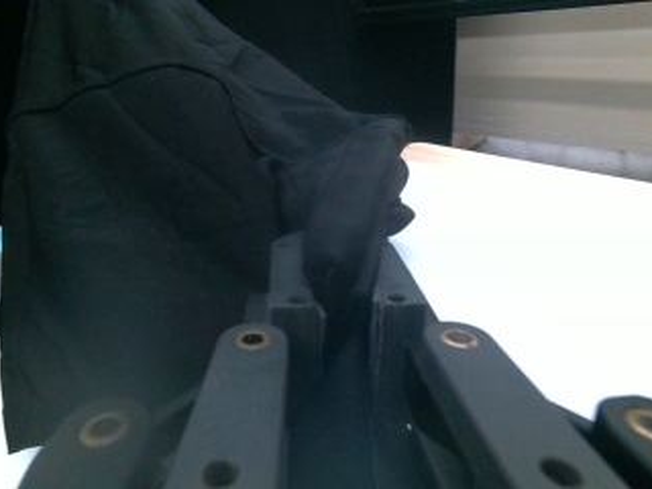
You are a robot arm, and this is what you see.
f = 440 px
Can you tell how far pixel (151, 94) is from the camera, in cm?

19.4 cm or so.

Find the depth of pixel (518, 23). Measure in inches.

Around 55.1 in.

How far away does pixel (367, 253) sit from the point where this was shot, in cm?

Its depth is about 9.7 cm.

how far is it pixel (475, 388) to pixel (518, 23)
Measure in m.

It comes to 1.613 m.

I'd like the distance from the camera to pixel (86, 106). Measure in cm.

It's roughly 19.9 cm from the lens.

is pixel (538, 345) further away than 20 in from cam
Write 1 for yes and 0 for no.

0

